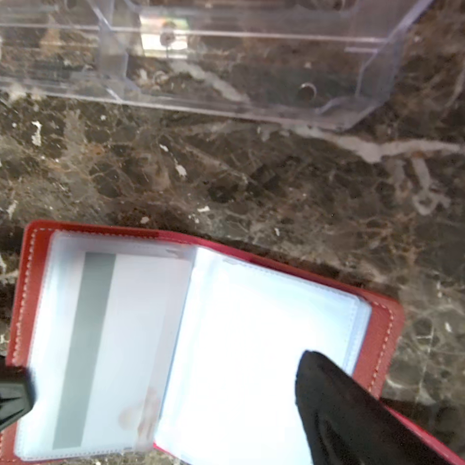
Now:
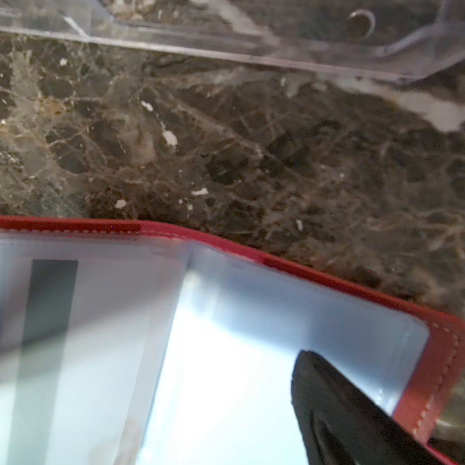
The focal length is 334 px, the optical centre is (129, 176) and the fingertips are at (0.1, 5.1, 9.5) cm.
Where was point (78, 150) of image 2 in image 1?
[113, 180]
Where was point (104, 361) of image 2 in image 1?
[132, 336]
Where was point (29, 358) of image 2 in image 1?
[78, 332]
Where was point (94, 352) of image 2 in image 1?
[125, 330]
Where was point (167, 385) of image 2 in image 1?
[182, 359]
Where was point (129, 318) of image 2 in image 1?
[152, 304]
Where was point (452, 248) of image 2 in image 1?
[387, 246]
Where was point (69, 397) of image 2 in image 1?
[105, 367]
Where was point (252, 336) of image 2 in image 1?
[246, 316]
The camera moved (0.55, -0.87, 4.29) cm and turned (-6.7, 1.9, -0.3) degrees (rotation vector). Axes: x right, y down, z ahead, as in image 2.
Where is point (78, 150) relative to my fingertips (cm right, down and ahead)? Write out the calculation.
Match in image 1: (113, 180)
Lens distortion: small
Without the rotation = (113, 180) rotated by (6.7, -1.9, 0.3) degrees = (102, 141)
Parallax in x = 102 - 78 = 24 px
Pixels from centre = 102 - 129 = -27 px
Depth = (focal length * move right - pixels from centre * move ahead) / parallax = (334 * 0.55 - (-27) * 4.29) / 24 = (183.7 - (-115.83)) / 24 = 299.53 / 24 = 12.5 cm
Right of the camera = (x - centre x) * depth / focal length = (78 - 129) * 12.5 / 334 = -1.9 cm
Down from the camera = (y - centre y) * depth / focal length = (150 - 176) * 12.5 / 334 = -1.0 cm
From the fingertips = (right, down, depth) - fingertips = (-1.9, -1.0, 12.5) - (0.1, 5.1, 9.5) = (-2.0, -6.1, 3.0) cm
Would closing now pinch that exact spot? no
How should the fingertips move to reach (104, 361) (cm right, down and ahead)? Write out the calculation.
Match in image 1: (132, 336)
Lens distortion: small
Without the rotation = (132, 336) rotated by (6.7, -1.9, 0.3) degrees = (120, 290)
Parallax in y = 290 - 361 = -71 px
Pixels from centre = 290 - 176 = 114 px
Depth = (focal length * move down - pixels from centre * move ahead) / parallax = (334 * (-0.87) - 114 * 4.29) / (-71) = (-290.58 - 489.06) / (-71) = -779.64 / (-71) = 11.0 cm
Right of the camera: about -0.8 cm
Down from the camera: about 5.7 cm
From the fingertips = (right, down, depth) - fingertips = (-0.8, 5.7, 11.0) - (0.1, 5.1, 9.5) = (-0.9, 0.6, 1.5) cm
Would closing now pinch that exact spot? maybe
